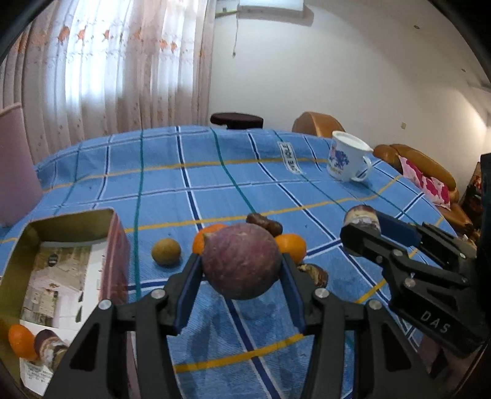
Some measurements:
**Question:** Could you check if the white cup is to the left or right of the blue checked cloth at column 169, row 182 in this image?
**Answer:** Right.

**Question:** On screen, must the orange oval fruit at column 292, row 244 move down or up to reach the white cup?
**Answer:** Up.

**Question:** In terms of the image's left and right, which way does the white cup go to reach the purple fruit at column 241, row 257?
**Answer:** Left.

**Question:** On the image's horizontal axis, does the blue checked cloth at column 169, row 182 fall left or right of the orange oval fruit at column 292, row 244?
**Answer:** Left.

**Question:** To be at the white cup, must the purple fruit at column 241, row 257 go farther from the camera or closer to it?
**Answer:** Farther.

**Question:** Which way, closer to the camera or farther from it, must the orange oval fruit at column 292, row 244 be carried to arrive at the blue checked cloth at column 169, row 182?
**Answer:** Farther.

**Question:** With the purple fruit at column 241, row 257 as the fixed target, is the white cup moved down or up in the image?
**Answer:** Down.

